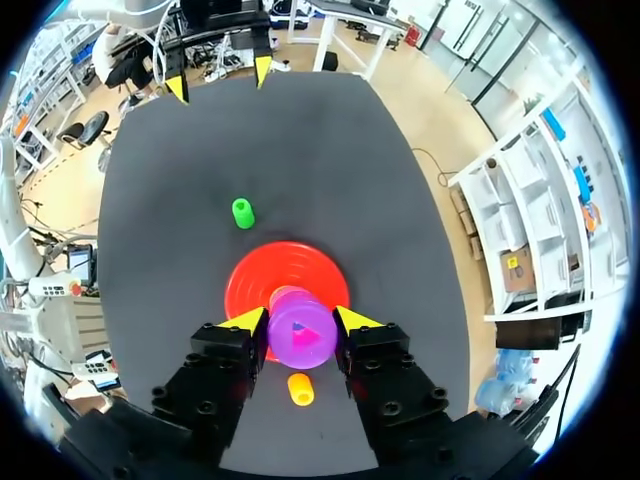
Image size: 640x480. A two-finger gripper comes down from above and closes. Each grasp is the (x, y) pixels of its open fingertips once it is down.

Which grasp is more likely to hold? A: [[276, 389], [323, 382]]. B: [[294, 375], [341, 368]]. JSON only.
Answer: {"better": "A", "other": "slips"}

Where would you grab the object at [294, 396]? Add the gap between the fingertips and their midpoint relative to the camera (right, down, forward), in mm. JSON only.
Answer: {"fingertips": [[282, 391], [318, 383]], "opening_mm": 51, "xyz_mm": [-11, 210, 233]}

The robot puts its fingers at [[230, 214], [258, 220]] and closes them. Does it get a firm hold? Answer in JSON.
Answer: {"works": true}

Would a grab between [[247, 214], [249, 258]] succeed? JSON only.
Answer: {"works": false, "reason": "finger_hits_object"}

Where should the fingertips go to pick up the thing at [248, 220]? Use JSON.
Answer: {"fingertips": [[229, 222], [259, 210]]}

